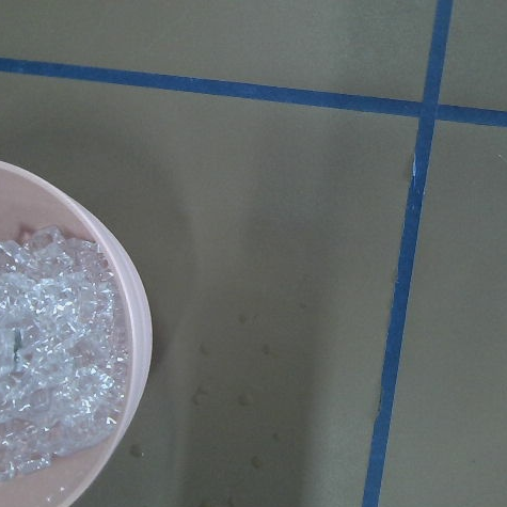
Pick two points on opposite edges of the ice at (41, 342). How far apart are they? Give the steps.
Real span ~ 14.9 cm
Opposite edges: (41, 230), (41, 469)
Span in the image = 469 - 230 = 239 px
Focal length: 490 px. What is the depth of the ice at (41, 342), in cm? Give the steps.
Distance = focal length * real span / span in the image = 490 * 14.9 / 239 = 30.5 cm
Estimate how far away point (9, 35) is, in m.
0.357
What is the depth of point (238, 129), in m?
0.337
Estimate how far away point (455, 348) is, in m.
0.319
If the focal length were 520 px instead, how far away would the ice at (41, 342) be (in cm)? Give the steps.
Distance = focal length * real span / span in the image = 520 * 14.9 / 239 = 32.4 cm
